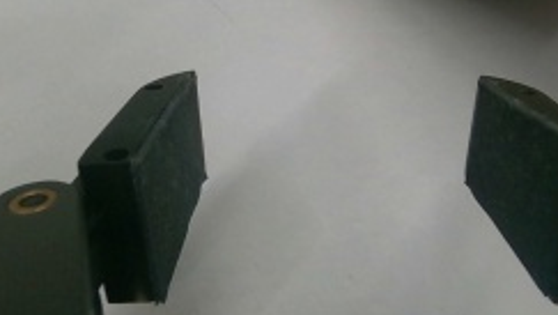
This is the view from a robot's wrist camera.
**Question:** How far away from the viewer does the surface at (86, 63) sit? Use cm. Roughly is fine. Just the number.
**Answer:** 14

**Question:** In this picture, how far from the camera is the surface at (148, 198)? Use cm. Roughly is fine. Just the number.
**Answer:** 8

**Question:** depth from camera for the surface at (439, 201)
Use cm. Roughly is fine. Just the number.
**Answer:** 14

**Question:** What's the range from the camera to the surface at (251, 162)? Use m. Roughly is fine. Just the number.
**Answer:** 0.14

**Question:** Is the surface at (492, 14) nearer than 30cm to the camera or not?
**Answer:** Yes

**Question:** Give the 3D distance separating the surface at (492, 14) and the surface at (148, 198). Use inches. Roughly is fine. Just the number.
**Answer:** 6

